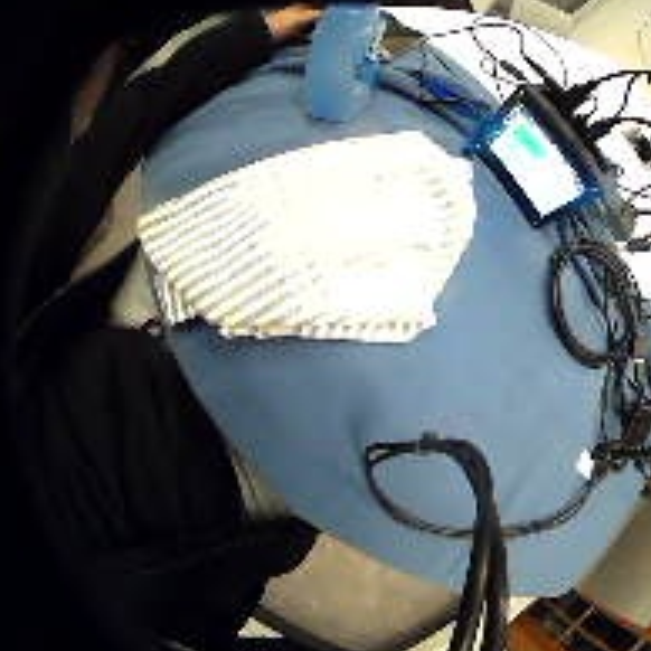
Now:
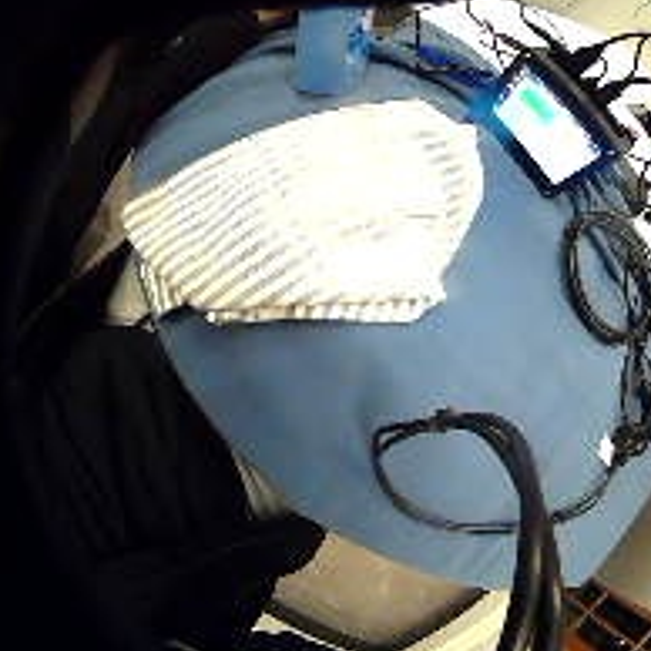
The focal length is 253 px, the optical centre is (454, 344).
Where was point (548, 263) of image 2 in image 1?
[534, 290]
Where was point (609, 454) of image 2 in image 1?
[588, 470]
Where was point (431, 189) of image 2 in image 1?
[428, 222]
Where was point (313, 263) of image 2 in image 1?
[319, 289]
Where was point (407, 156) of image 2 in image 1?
[406, 190]
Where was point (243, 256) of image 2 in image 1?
[254, 278]
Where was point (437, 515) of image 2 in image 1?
[426, 521]
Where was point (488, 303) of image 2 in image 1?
[476, 328]
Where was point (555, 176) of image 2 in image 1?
[543, 208]
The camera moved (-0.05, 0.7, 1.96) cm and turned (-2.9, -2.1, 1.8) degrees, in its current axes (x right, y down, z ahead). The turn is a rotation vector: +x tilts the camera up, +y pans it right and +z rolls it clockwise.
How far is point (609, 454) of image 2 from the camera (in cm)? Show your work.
Match in image 1: (588, 470)
Lens distortion: too large to triangulate
Depth by eye ≈ 26.9 cm
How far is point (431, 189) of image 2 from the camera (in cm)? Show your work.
Match in image 1: (428, 222)
Lens distortion: too large to triangulate
Depth by eye ≈ 16.5 cm
